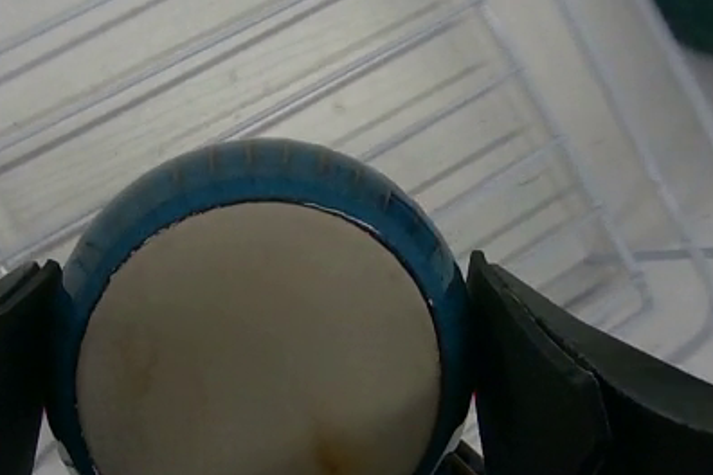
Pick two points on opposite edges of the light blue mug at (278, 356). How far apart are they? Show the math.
Actual size ≈ 7.2 cm
Edges: (53, 375), (475, 340)
Size in pixels = √((475 − 53)² + (375 − 340)²) = 423 px
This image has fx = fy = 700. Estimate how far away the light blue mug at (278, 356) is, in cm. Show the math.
Depth = focal length × actual size / size in pixels = 700 × 7.2 / 423 = 11.9 cm
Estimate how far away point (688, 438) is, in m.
0.06
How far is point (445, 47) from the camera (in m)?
0.28
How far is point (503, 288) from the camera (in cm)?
12.3
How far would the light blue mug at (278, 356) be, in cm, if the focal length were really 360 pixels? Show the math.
Depth = focal length × actual size / size in pixels = 360 × 7.2 / 423 = 6.1 cm
